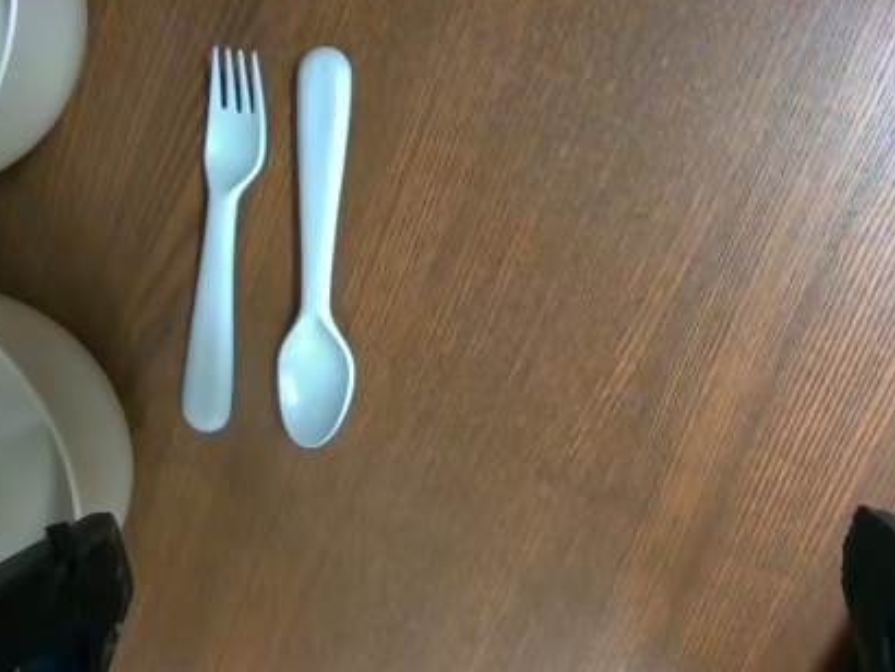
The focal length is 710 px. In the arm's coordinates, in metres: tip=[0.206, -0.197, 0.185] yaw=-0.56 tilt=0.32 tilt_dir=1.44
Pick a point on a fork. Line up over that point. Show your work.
Fork: at (234, 151)
Going straight down, the gripper lands at: (535, 313)
Offset right in the image ≈ -0.123 m
Offset up in the image ≈ 0.064 m
Image right, in the arm's axes = (cos(yaw), sin(yaw)) = (cos(-0.56), sin(-0.56)) = (0.847, -0.531)
Image up, in the arm's axes = (-sin(yaw), cos(yaw)) = (0.531, 0.847)
Move = offset right · image right + offset up · image up = -0.123 · (0.847, -0.531) + 0.064 · (0.531, 0.847) = (-0.070, 0.120) m
Goal = tip + move = (0.206, -0.197) + (-0.070, 0.120) = (0.136, -0.077) m
Length of the move = √((-0.070)² + 0.120²) = 0.139 m
Already lined up (within 0.02 m)? 0.139 ≥ 0.02, so no
